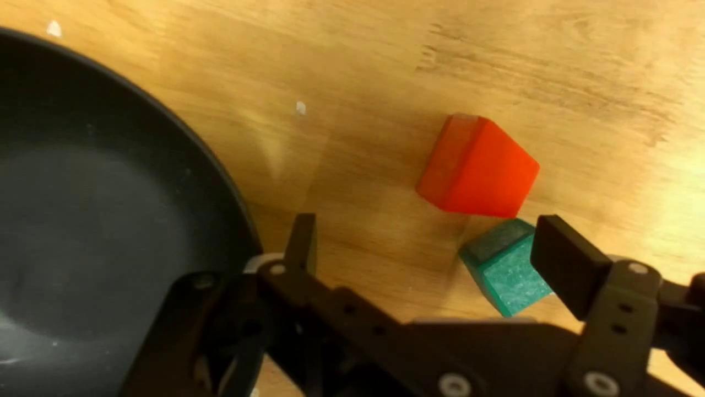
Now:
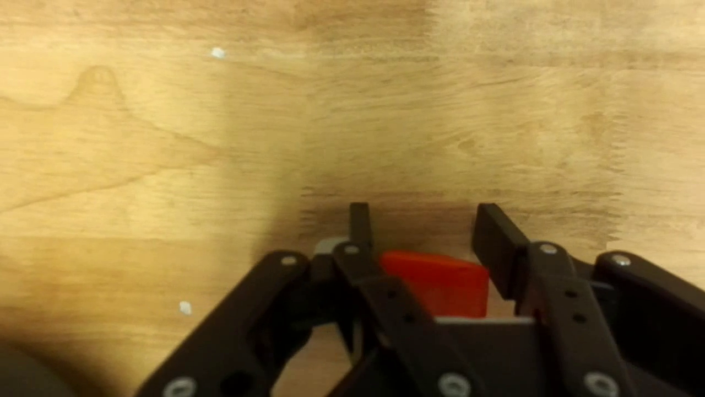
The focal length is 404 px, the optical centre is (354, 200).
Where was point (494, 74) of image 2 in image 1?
out of view
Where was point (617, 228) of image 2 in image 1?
[668, 132]
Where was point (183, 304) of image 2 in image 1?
[299, 104]
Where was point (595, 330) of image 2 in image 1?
on the gripper
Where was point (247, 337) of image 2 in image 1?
on the gripper
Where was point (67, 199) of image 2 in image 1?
out of view
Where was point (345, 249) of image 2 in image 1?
on the gripper
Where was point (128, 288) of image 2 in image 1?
[252, 76]
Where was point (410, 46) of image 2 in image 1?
out of view
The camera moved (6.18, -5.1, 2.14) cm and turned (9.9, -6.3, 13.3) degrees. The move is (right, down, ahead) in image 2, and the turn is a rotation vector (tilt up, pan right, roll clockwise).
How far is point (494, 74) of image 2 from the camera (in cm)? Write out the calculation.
Match in image 1: out of view, so can't triangulate
Estimated depth ≈ 16.9 cm
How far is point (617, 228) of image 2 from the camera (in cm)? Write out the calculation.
Match in image 1: (668, 132)
Lens distortion: small
Without the rotation = (668, 132) rotated by (-9.9, 6.3, -13.3) degrees = (716, 119)
Parallax in y = 119 − 228 = -109 px
Pixels from centre = 119 − 200 = -81 px
Depth = (focal length × move down − pixels from centre × move ahead) ÷ parallax = (404 × (-5.1) − (-81) × 2.14) ÷ (-109) = (-2060.4 − (-173.34)) ÷ (-109) = -1887.06 ÷ (-109) = 17.3 cm
